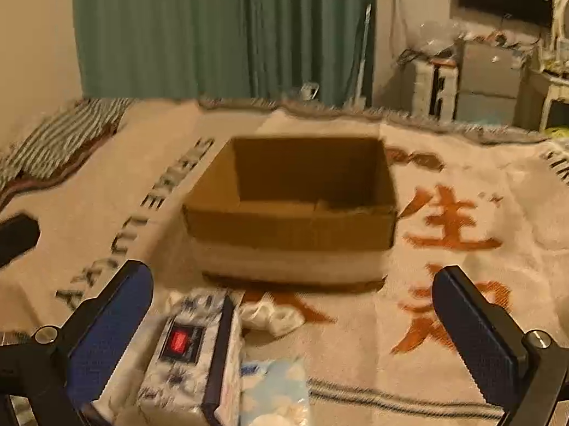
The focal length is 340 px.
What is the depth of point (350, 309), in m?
0.319
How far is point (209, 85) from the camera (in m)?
1.909
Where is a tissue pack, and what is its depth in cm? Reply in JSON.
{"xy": [191, 369], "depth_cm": 17.5}
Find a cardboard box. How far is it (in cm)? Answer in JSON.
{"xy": [295, 221], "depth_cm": 30.9}
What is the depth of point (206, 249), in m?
0.343
